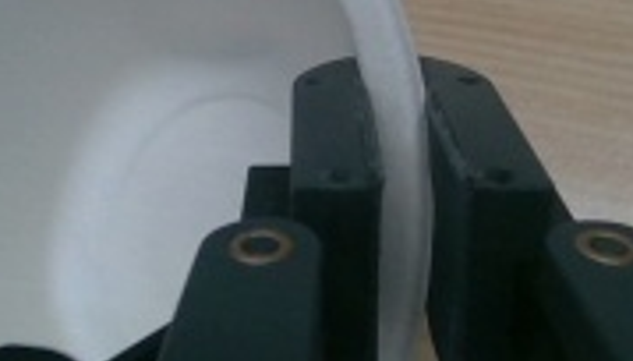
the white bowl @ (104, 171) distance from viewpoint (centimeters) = 19.4
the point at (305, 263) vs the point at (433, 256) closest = point at (305, 263)
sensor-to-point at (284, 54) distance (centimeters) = 17.7
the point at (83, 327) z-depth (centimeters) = 18.8
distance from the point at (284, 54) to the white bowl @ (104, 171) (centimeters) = 5.6
